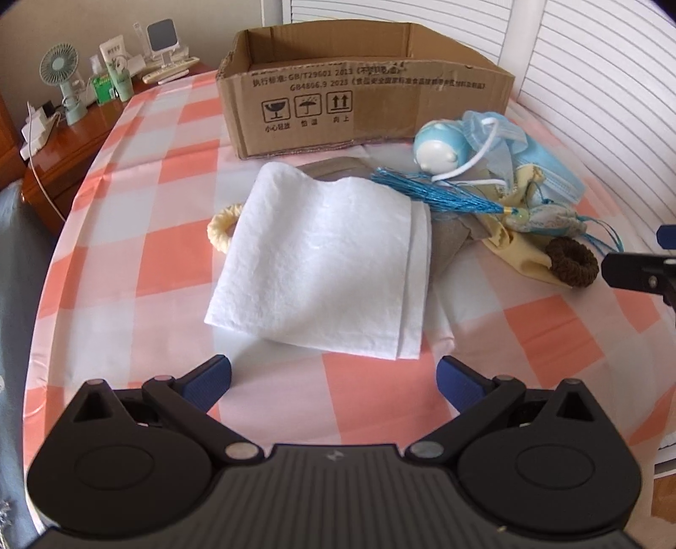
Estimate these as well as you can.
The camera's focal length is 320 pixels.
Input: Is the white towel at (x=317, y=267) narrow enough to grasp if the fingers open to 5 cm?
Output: No.
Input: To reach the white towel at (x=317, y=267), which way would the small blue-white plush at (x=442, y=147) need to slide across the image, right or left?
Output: Left.
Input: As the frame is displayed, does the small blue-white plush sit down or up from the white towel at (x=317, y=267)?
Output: Up.
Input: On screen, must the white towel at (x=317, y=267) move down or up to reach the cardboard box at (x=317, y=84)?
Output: Up.
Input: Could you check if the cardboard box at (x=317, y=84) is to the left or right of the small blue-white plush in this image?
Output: Left.
